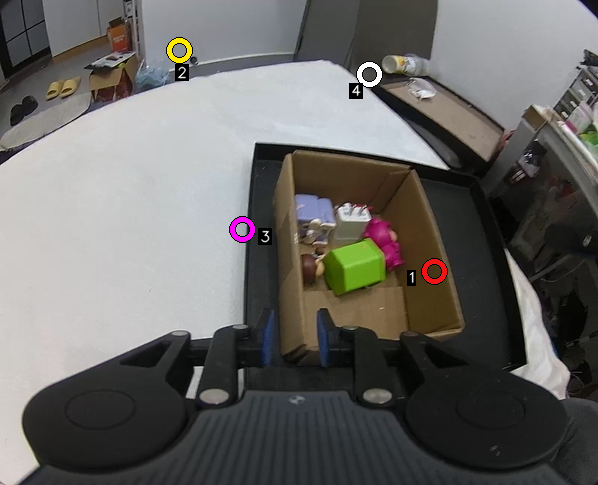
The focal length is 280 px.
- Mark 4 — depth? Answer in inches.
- 28.8 inches.
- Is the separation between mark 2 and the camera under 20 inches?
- No.
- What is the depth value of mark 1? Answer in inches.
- 10.4 inches.
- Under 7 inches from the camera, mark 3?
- No.
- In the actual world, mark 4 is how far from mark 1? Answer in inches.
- 29.5 inches.
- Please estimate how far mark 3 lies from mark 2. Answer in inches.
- 54.5 inches.
